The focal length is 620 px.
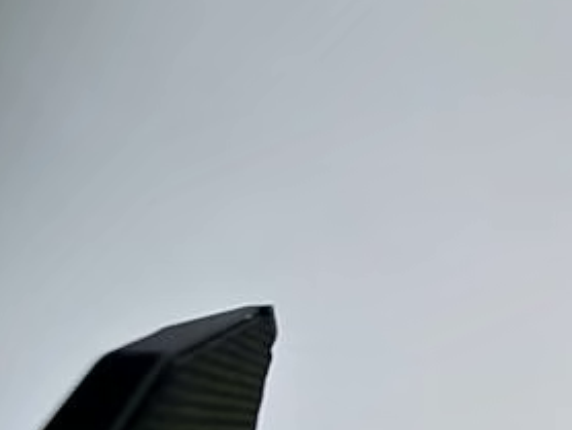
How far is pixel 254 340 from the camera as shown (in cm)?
9.5

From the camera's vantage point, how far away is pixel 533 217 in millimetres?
521

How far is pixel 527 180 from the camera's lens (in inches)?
20.67

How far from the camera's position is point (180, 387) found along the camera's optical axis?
7.4 cm

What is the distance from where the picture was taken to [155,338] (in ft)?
0.27

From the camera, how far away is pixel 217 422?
84 mm

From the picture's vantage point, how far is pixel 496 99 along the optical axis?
1.794 ft

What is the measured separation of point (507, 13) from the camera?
0.55 m

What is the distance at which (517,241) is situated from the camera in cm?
52.6

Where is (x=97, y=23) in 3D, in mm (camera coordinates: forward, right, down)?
(931, -240, -253)
